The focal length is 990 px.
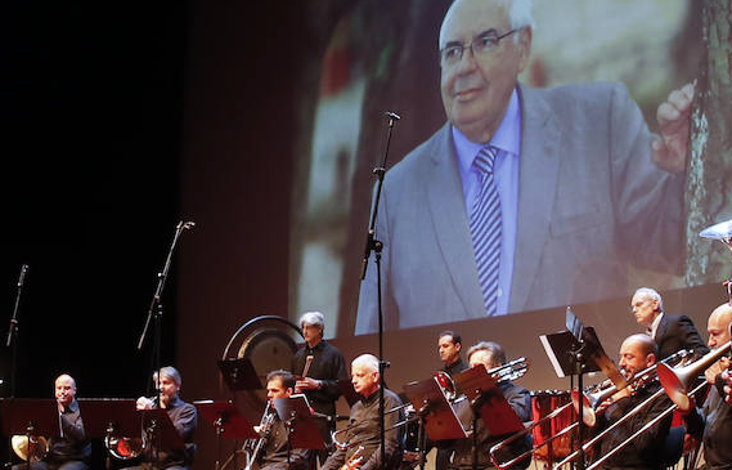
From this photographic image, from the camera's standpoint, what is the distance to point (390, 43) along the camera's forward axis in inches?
396

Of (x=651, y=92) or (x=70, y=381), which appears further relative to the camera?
(x=70, y=381)

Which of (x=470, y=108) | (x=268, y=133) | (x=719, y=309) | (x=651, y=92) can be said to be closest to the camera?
(x=719, y=309)

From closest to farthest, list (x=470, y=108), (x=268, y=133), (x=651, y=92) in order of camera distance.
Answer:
1. (x=651, y=92)
2. (x=470, y=108)
3. (x=268, y=133)

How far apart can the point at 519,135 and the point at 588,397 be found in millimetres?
3098

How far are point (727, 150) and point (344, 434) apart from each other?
11.4ft

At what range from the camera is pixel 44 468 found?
914 cm

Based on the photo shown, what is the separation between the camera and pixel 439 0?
951 cm

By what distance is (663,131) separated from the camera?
7.43m

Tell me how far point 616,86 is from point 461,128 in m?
1.66

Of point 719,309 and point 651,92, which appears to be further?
point 651,92

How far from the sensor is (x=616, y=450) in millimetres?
5748

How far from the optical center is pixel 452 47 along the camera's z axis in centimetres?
927

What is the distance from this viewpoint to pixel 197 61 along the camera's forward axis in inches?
510

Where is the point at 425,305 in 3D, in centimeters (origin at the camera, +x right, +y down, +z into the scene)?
(55, 66, 916)

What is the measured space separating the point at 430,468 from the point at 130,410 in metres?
3.22

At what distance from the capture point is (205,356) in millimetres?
12188

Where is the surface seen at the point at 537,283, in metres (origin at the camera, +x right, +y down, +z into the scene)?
(1.42, 0.41, 8.20)

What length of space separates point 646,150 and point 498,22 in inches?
80.6

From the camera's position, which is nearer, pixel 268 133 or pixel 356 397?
pixel 356 397

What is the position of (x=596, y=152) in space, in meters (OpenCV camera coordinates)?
(1.83, -0.65, 7.93)

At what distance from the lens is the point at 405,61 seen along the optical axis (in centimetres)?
981

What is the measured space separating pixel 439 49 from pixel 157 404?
178 inches
